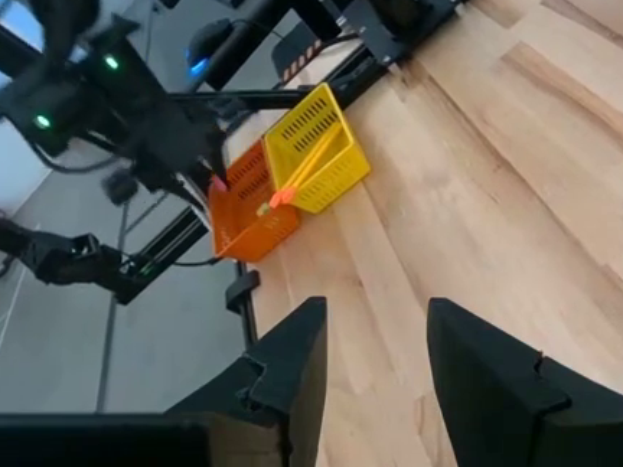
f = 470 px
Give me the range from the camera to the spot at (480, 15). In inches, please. Approximately 21.8 inches.
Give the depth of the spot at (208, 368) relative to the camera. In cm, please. Around 190.8 centimeters.
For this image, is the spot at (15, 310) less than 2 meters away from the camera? nope
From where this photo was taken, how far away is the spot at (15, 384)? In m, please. It's 3.210 meters away.
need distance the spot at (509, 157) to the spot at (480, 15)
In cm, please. Around 23.1 centimeters, point to point.
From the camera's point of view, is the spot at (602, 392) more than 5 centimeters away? yep
